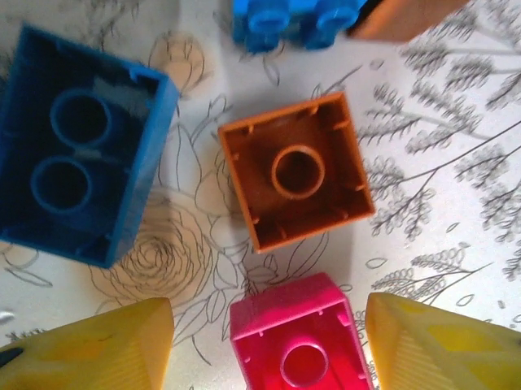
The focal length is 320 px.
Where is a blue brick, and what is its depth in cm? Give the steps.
Location: (310, 23)
Endpoints: (233, 26), (350, 26)
Span in pixels = 350 − 233 = 117 px
True span ≈ 3.1 cm
Depth = focal length × true span ÷ span in pixels = 320 × 3.1 ÷ 117 = 8.5 cm
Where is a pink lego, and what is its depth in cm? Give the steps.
Location: (294, 331)
Endpoints: (238, 362), (355, 328)
Span in pixels = √((355 − 238)² + (362 − 328)²) = 122 px
True span ≈ 3.2 cm
Depth = focal length × true span ÷ span in pixels = 320 × 3.2 ÷ 122 = 8.4 cm
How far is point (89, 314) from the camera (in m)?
0.097
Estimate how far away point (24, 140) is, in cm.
7.5
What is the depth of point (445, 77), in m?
0.101
